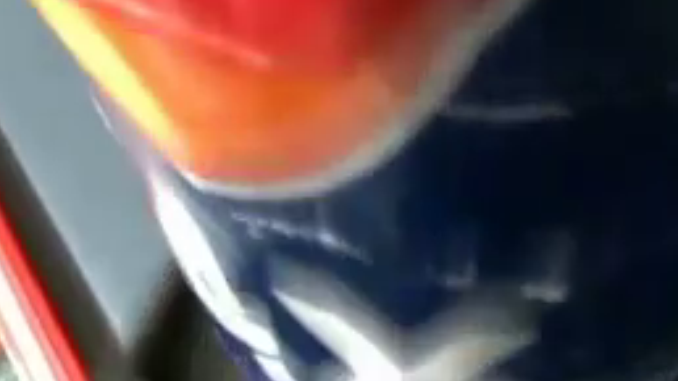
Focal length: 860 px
How much depth separates the point at (95, 266) from the point at (53, 61)? (in centimeters) -> 3.4 cm.
Camera-to-point at (43, 216) range? (in centimeters) -> 21.8 cm.
Say the depth of the point at (101, 172). (in centimeters) -> 22.1 cm.
